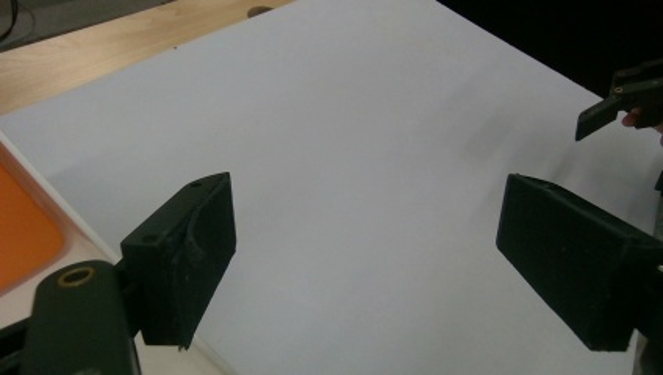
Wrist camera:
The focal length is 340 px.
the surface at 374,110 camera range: 14.5 inches
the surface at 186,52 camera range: 13.9 inches
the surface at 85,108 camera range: 11.4 inches
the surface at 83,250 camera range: 8.7 inches
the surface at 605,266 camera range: 2.7 inches
